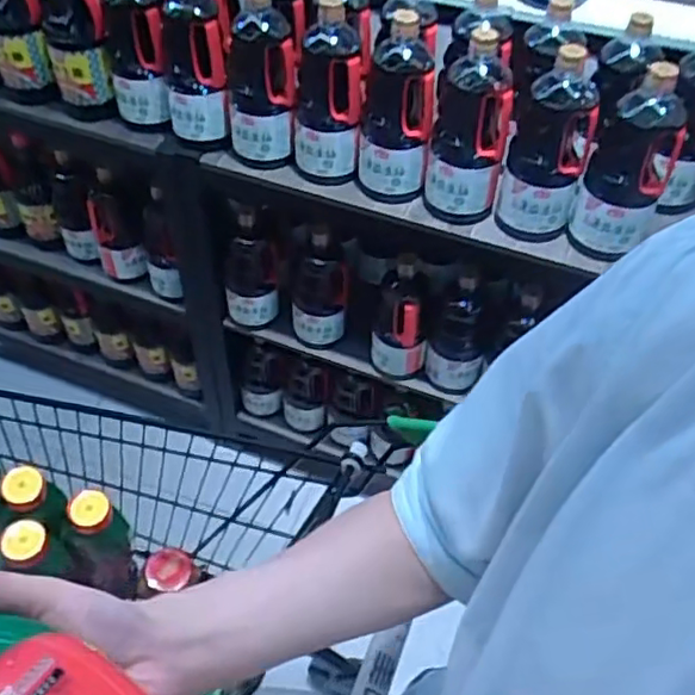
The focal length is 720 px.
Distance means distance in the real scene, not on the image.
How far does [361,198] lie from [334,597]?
738 mm

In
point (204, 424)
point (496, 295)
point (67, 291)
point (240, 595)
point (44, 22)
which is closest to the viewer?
point (240, 595)

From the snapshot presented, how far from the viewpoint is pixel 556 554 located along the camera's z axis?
0.307m

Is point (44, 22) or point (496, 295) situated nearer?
point (44, 22)

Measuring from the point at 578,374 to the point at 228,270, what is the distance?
1.004 meters

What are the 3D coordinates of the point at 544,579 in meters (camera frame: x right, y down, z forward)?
(0.086, 0.101, 0.313)

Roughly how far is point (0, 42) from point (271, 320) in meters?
0.629

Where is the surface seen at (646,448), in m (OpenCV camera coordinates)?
(0.113, 0.038, 0.270)

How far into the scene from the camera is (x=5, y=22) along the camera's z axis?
43.24 inches

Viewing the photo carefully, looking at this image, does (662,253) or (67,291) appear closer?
(662,253)

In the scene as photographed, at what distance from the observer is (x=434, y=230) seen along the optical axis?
1.064m

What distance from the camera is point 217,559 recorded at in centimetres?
104.2

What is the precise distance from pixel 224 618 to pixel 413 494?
13.7 cm

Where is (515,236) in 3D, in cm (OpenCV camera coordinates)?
(23.9, -15.7, 101.9)

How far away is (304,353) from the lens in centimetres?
140.6

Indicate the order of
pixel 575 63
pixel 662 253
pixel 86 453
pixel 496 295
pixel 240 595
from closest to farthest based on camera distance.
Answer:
pixel 662 253 < pixel 240 595 < pixel 575 63 < pixel 86 453 < pixel 496 295

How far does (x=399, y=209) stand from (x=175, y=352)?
2.323 ft

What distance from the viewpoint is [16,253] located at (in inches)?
60.42

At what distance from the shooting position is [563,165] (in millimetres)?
953

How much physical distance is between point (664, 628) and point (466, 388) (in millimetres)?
1022

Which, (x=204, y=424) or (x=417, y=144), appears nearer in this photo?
(x=417, y=144)

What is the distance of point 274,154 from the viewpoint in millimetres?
1085

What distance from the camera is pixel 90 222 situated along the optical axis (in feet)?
4.580
